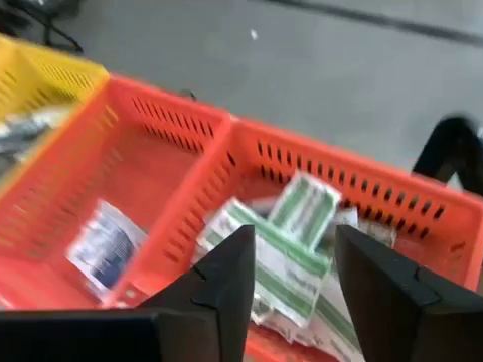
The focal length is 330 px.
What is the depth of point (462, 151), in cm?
20.1
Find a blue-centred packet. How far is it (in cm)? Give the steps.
Pixel: (103, 241)
Edge pixels: (85, 277), (125, 216)
Size in pixels = √((125 − 85)² + (277 − 216)²) = 73 px
Real size ≈ 4.8 cm
Distance = focal length × real size ÷ size in pixels = 330 × 4.8 ÷ 73 = 21.7 cm
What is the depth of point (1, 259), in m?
0.205
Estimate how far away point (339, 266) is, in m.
0.099
